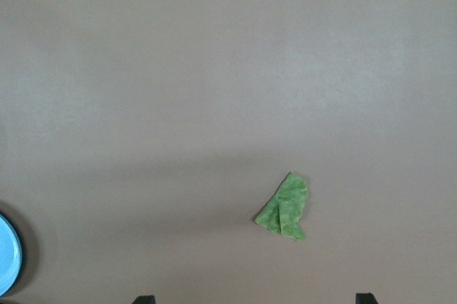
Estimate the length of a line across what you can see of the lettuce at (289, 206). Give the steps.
Real size ≈ 10.7 cm
Opposite edges: (276, 233), (303, 180)
Size in the image = √((303 - 276)² + (233 - 180)²) = 59 px
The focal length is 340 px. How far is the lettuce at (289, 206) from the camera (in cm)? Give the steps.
Distance = focal length × real size / size in the image = 340 × 10.7 / 59 = 61.7 cm
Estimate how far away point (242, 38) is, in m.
0.55
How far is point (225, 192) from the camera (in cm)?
59.8
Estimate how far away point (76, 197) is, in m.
0.60
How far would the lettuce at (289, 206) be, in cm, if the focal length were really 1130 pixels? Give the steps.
Distance = focal length × real size / size in the image = 1130 × 10.7 / 59 = 204.9 cm
